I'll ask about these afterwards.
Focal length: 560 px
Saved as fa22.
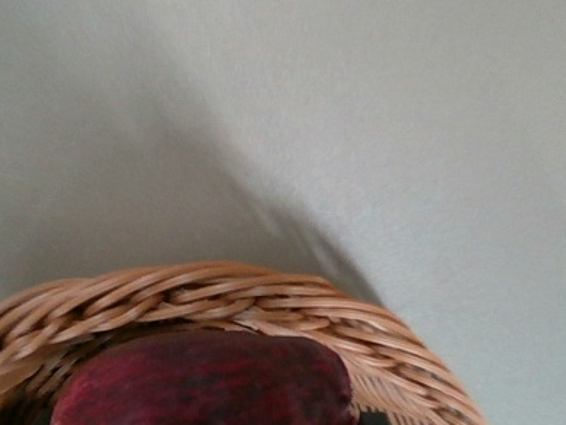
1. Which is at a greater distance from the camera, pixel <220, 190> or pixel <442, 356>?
Of pixel <220, 190> and pixel <442, 356>, the one sitting further away is pixel <442, 356>.
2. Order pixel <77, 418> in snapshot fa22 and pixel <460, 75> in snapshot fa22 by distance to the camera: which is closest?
In the depth comparison of pixel <77, 418> in snapshot fa22 and pixel <460, 75> in snapshot fa22, the closer one is pixel <77, 418> in snapshot fa22.
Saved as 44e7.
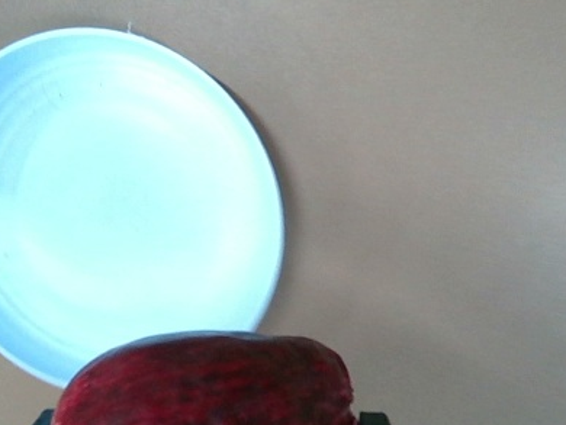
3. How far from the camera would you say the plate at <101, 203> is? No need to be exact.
The camera is separated from the plate at <101, 203> by 31cm.
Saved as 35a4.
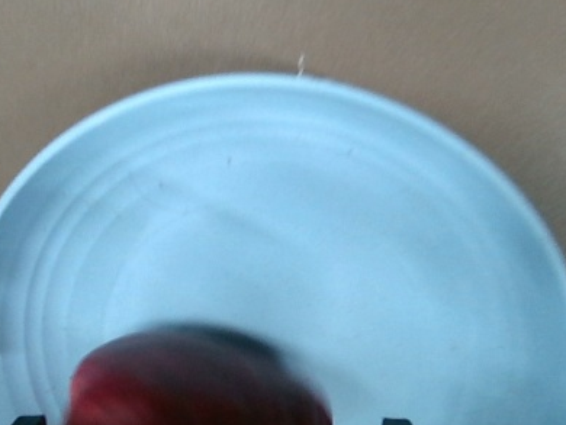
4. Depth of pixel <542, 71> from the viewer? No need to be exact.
The picture puts pixel <542, 71> at a depth of 17cm.
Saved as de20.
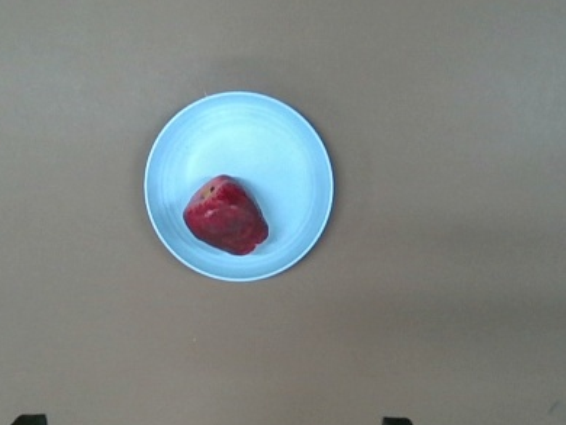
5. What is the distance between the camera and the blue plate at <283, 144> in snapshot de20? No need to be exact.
The estimated depth of the blue plate at <283, 144> in snapshot de20 from the camera is 60cm.
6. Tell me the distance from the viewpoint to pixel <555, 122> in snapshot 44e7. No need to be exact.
The camera sees pixel <555, 122> in snapshot 44e7 at a depth of 29cm.
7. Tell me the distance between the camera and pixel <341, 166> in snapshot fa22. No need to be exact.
Pixel <341, 166> in snapshot fa22 has a depth from the camera of 23cm.
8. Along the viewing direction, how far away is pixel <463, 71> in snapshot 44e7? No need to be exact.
The distance between the lens and pixel <463, 71> in snapshot 44e7 is 28cm.
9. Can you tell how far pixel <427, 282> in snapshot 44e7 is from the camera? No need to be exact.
Pixel <427, 282> in snapshot 44e7 lies at roughly 31cm from the camera.
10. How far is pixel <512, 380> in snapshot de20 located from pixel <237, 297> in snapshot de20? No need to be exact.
Straight-line distance, pixel <512, 380> in snapshot de20 to pixel <237, 297> in snapshot de20: 32cm.
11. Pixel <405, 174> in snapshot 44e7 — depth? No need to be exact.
Pixel <405, 174> in snapshot 44e7 has a depth from the camera of 30cm.
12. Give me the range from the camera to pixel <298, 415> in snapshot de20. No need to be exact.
Seen from the camera, pixel <298, 415> in snapshot de20 lies at a depth of 65cm.
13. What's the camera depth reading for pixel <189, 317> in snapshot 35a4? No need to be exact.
The distance between the camera and pixel <189, 317> in snapshot 35a4 comes out to 19cm.
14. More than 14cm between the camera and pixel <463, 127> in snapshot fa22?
Yes.
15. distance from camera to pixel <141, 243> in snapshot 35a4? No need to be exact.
Pixel <141, 243> in snapshot 35a4 has a depth from the camera of 19cm.
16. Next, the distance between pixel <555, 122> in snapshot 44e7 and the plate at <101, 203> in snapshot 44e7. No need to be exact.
Straight-line distance, pixel <555, 122> in snapshot 44e7 to the plate at <101, 203> in snapshot 44e7: 24cm.
